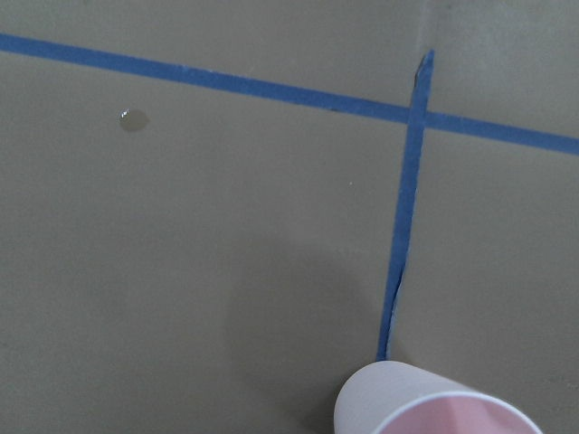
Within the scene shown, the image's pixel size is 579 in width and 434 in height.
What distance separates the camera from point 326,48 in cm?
23.9

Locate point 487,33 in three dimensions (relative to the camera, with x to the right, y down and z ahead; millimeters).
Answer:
(116, -109, 246)

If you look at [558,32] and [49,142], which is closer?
[49,142]

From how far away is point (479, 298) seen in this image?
0.233 metres

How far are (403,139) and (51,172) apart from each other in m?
0.193

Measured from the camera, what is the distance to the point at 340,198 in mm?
233

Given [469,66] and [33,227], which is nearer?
[33,227]

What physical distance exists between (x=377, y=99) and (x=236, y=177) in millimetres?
92

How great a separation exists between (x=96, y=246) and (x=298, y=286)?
0.361ft

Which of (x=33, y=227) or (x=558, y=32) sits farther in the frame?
(x=558, y=32)

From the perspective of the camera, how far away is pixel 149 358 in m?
0.221

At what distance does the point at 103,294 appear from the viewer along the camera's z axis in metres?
0.222

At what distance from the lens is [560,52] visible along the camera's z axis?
0.813 ft

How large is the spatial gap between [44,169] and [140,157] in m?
0.051

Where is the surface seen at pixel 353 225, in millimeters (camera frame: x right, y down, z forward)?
(35, 3, 232)

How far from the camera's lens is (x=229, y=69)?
0.771 ft

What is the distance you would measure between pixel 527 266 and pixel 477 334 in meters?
0.048

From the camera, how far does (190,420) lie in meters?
0.220

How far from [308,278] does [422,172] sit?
0.287ft

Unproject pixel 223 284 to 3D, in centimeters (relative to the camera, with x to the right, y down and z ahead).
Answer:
(-3.6, 3.5, 22.6)

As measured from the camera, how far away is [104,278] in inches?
8.76
